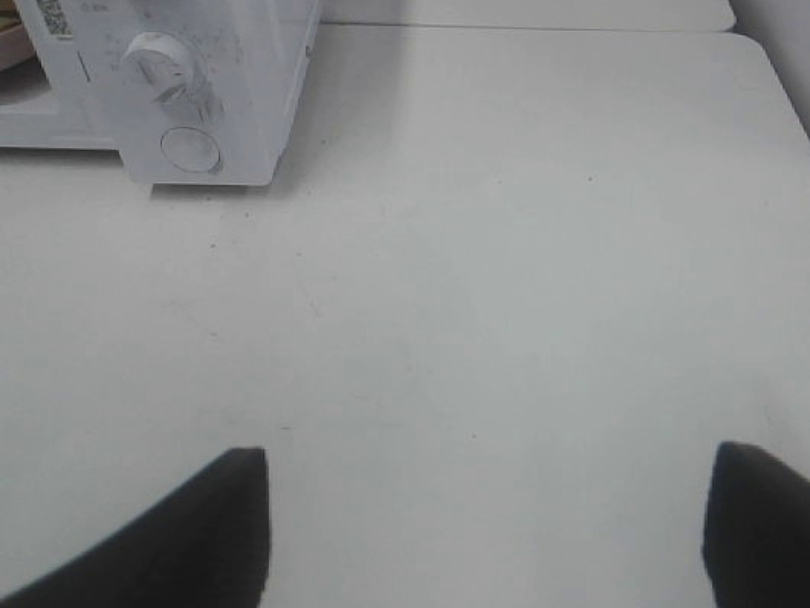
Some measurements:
Input: For alignment with the microwave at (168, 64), how should the TCP move across and up or down in its own frame (millimetres)? Leave out the unit. Positive means right and down.
Output: -171, -43
Input: How far forward is the round button at (191, 148), measured from the fingertips along where the gripper points (millimetres)? Leave out the unit.
Output: 394
Input: In which lateral direction, left or right, does the round button at (191, 148) sit relative to the gripper?
Output: left
Input: How far back from the lens is the microwave (millimetres)? Leave out the unit.
Output: 428
